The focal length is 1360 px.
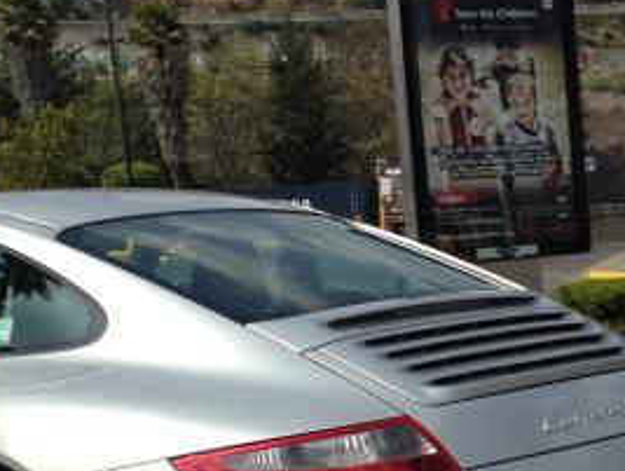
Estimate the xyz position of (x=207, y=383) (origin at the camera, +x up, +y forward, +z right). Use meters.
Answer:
(-0.32, 2.98, -0.23)

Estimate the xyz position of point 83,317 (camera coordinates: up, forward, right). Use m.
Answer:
(-0.20, 3.32, -0.56)

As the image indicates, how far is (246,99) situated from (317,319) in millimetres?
58940

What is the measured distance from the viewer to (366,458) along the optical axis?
277 cm

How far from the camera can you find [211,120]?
61.7 metres

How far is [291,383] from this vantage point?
293 cm

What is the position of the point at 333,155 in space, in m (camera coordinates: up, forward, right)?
(3.55, 61.72, 0.95)

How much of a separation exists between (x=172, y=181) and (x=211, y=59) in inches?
842

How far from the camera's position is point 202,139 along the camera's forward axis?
62.0 m

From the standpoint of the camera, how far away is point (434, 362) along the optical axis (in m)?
3.11

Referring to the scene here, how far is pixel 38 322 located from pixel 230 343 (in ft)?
2.00

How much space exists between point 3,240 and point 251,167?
58680 millimetres

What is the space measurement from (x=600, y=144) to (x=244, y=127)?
71.1ft

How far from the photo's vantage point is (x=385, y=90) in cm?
6599

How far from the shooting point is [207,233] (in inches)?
150

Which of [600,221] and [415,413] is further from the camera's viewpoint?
[600,221]

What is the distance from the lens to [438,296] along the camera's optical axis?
3.63 meters

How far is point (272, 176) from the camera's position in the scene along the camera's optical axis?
6162cm

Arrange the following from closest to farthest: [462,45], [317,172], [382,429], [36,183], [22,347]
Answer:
1. [382,429]
2. [22,347]
3. [462,45]
4. [36,183]
5. [317,172]

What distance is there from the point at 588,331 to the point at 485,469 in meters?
0.85

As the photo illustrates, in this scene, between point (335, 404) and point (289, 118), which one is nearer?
point (335, 404)

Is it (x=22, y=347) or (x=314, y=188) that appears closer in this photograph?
(x=22, y=347)

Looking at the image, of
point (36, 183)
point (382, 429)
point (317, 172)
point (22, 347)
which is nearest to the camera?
point (382, 429)
